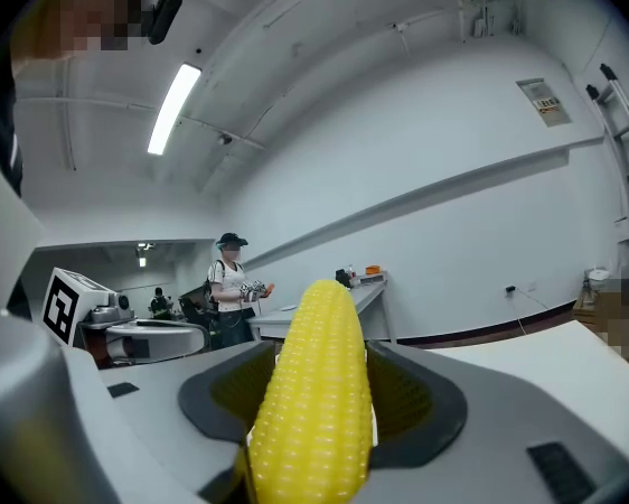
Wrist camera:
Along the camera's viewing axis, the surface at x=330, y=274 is 2.0 m out.
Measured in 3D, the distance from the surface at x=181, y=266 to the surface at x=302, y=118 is 5.6 m.
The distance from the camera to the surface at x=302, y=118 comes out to 2.0 m.
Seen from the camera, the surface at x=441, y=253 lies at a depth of 1.3 m.
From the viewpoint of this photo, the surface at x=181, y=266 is 4.9 m away.
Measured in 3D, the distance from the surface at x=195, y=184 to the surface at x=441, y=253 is 4.1 m.
